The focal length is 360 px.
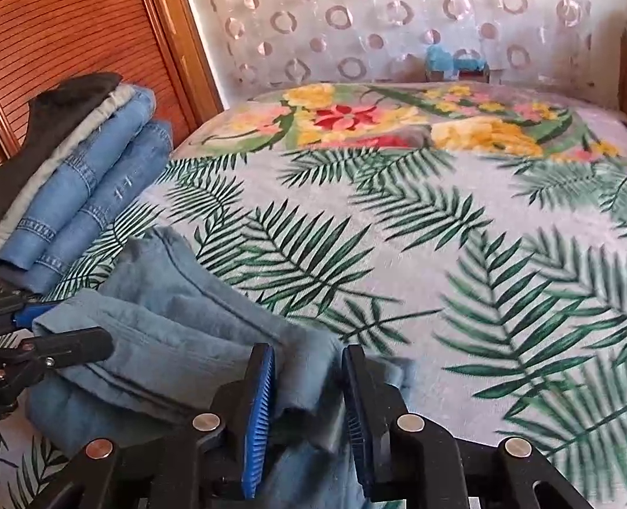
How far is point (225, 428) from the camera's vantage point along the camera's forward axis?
0.245 feet

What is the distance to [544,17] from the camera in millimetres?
1216

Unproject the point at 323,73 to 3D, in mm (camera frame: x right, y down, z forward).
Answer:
(57, -1047, 1898)

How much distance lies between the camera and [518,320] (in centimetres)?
16.5

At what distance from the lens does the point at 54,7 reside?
62.7cm

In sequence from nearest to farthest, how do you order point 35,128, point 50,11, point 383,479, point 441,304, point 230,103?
1. point 383,479
2. point 441,304
3. point 35,128
4. point 50,11
5. point 230,103

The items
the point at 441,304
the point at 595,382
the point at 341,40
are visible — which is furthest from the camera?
the point at 341,40

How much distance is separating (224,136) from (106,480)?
113.9 centimetres

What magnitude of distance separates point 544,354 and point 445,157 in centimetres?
19.8

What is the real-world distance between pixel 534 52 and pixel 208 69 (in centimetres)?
191.3

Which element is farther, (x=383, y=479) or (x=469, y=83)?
(x=469, y=83)

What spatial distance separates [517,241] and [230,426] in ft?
0.668

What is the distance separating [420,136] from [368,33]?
1.132 meters

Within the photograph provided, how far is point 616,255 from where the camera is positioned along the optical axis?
17.5 cm

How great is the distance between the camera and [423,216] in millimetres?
242

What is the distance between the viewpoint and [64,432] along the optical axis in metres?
0.129

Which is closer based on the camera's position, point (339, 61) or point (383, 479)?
point (383, 479)

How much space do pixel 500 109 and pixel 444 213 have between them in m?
0.989

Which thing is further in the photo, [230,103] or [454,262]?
[230,103]

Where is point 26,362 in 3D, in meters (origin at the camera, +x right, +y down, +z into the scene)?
(-0.132, 0.049, 0.121)

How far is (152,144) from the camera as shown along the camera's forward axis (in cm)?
38.2

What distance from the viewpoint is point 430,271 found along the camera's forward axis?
204mm

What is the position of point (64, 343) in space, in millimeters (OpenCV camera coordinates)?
(-115, 40, 134)
